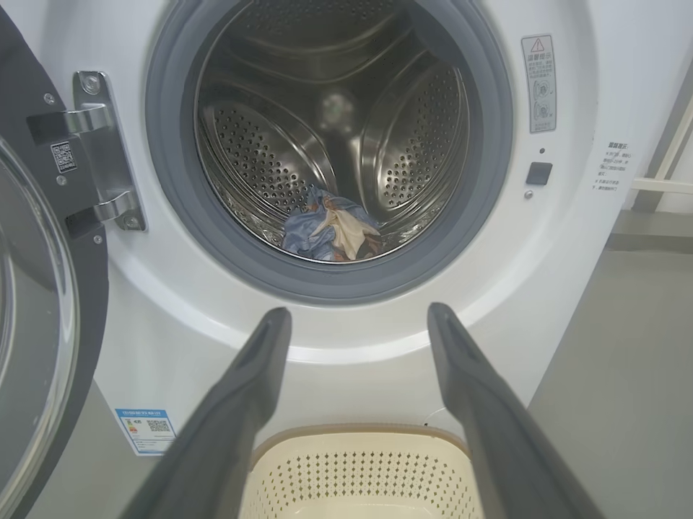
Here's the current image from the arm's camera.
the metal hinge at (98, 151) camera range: 12.2 in.
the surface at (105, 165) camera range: 12.7 in.
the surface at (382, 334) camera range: 17.4 in.
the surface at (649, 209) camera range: 58.7 in.
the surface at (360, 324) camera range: 17.1 in.
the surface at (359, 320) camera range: 17.0 in.
